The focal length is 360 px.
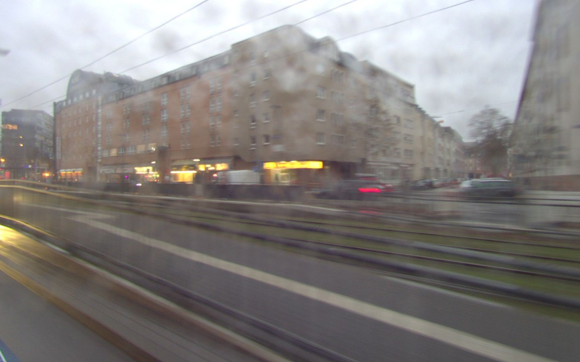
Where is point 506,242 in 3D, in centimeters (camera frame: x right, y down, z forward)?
(508, 141, 860)

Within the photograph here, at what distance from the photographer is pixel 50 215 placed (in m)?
9.18

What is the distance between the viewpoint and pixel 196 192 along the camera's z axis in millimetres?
18735

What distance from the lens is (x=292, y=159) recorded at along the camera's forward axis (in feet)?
138

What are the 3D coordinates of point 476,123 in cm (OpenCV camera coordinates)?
(2693, -804, 5212)

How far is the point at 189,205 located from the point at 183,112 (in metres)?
43.3

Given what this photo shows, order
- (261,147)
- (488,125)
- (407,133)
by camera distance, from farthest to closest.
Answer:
1. (407,133)
2. (488,125)
3. (261,147)

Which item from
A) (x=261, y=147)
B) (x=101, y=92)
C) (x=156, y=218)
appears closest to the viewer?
(x=156, y=218)

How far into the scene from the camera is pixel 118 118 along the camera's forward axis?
7200 cm

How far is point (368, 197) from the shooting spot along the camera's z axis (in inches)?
566

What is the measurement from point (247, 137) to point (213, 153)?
8097 mm

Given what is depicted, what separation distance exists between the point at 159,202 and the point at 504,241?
16.9 meters

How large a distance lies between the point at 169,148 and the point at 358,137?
33334mm

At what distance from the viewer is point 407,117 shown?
6646cm

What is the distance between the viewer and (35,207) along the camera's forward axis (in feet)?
21.0

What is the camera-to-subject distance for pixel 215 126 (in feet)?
171

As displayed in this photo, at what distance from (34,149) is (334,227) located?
150 feet

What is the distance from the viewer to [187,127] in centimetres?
5693

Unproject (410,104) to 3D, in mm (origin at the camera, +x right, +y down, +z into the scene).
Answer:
(22584, -14133, 67559)

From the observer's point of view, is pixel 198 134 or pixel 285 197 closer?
pixel 285 197

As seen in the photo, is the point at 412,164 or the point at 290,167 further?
the point at 412,164

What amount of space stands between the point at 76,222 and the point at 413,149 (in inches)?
2649
